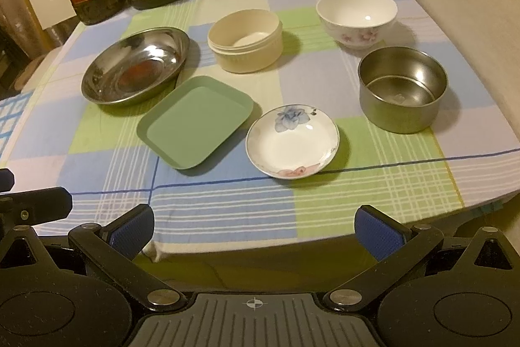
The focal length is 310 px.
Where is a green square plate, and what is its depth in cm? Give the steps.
Pixel: (195, 122)
Endpoints: (157, 155), (229, 85)
Span in pixels = sqrt((229 - 157)^2 + (155 - 85)^2) = 100 px
Real span: about 13.9 cm
Distance from the camera = focal length * real span / span in pixels = 310 * 13.9 / 100 = 43.1 cm
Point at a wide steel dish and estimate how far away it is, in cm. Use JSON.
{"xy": [136, 67], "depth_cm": 55.2}
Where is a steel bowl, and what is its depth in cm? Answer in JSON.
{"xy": [401, 88], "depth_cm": 38.0}
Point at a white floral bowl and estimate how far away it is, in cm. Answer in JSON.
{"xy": [356, 16], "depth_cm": 46.0}
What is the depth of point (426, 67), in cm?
35.2
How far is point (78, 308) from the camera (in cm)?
4.8
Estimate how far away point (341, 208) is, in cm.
30.0
